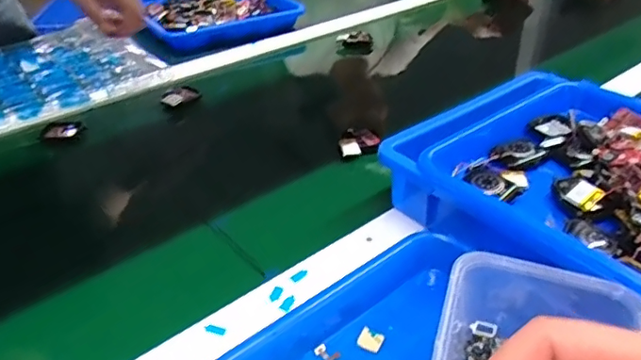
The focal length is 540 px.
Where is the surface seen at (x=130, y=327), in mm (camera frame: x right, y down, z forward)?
(-408, 317, 1160)

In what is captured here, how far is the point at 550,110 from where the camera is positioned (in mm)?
527

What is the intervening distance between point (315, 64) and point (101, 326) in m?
0.801

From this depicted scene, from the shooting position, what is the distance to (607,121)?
1.609ft

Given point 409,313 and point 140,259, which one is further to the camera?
point 140,259

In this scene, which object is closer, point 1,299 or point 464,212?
point 464,212

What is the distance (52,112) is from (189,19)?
289mm

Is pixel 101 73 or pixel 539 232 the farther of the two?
pixel 101 73

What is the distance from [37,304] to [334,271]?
34.52 inches

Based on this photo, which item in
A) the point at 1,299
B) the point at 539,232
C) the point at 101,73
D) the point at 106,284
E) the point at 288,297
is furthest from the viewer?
the point at 106,284

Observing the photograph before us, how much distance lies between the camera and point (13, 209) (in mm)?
1035

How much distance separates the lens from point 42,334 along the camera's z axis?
1.065 metres

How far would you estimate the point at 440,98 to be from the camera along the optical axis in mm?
1540

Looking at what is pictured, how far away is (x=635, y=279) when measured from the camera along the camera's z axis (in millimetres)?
320

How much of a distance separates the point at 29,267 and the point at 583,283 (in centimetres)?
103.5

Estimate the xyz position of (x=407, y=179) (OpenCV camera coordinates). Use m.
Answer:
(0.071, 0.000, 0.439)

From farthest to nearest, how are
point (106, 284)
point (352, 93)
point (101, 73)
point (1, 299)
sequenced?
point (352, 93)
point (106, 284)
point (1, 299)
point (101, 73)

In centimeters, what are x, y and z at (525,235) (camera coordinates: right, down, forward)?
(14.0, 3.8, 36.8)

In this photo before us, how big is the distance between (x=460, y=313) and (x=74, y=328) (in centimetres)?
98.0

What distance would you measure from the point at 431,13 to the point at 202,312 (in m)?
0.823

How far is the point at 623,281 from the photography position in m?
0.321

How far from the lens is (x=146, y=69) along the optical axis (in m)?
0.767

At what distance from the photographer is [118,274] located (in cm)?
114.7
